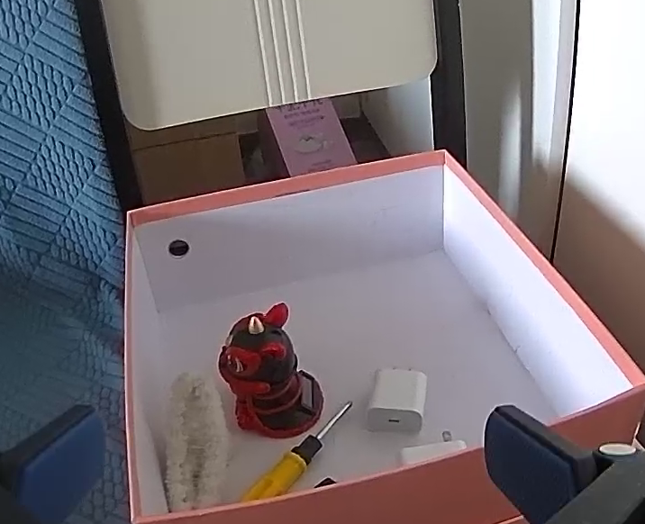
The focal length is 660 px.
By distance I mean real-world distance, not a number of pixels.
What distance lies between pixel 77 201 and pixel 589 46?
51.7cm

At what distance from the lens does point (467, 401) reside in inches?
20.53

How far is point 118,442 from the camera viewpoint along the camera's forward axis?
20.05 inches

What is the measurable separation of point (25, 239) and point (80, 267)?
0.218 feet

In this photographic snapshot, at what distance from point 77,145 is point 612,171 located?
0.51m

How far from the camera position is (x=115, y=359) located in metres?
0.58

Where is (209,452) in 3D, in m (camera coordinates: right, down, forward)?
(-0.079, 0.134, 0.449)

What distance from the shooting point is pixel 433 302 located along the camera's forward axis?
62.4 cm

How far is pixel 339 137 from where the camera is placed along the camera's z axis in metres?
1.51

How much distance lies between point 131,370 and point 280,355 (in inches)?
4.32

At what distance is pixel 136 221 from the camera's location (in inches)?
23.07

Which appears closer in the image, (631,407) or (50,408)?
(631,407)

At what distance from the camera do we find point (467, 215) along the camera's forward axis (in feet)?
1.98

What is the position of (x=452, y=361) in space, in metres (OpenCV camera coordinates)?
(0.112, 0.085, 0.560)

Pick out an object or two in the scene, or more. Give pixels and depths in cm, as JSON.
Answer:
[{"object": "white charger block", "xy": [397, 398], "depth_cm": 49.4}, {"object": "yellow-handled screwdriver", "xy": [291, 465], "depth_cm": 46.3}, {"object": "pink box", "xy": [375, 509], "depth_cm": 33.9}]

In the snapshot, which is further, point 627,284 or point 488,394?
point 627,284

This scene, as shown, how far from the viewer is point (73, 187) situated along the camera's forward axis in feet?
2.02

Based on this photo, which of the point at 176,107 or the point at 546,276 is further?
the point at 176,107
